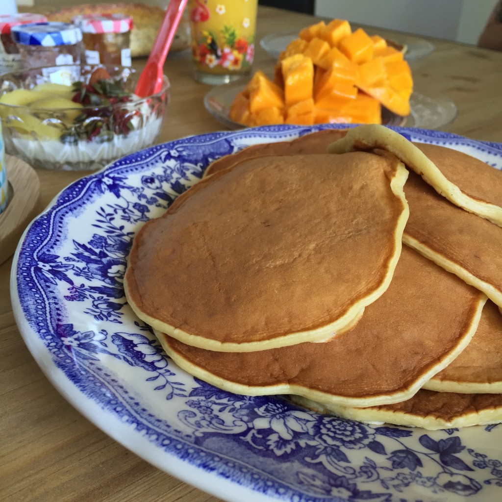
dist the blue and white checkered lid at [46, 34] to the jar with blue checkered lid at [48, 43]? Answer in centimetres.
0.9 cm
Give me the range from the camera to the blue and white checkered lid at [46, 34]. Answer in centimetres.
68.3 cm
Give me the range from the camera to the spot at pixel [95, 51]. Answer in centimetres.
76.3 cm
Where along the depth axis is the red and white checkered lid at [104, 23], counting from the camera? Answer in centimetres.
74.5 cm
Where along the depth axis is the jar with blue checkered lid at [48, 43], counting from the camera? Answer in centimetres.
68.5 cm
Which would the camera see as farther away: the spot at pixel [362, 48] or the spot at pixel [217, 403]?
The spot at pixel [362, 48]
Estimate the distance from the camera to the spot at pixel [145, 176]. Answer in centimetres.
54.6 cm
